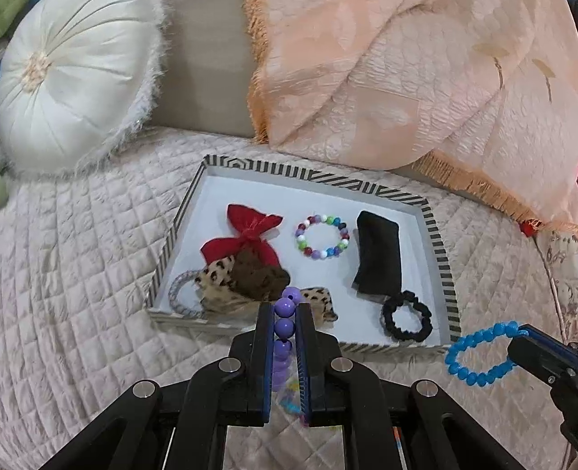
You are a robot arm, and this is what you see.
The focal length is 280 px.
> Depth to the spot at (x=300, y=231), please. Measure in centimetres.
33.5 centimeters.
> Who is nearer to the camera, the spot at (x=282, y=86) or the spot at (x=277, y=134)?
The spot at (x=282, y=86).
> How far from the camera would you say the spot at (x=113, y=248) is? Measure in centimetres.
28.7 centimeters.
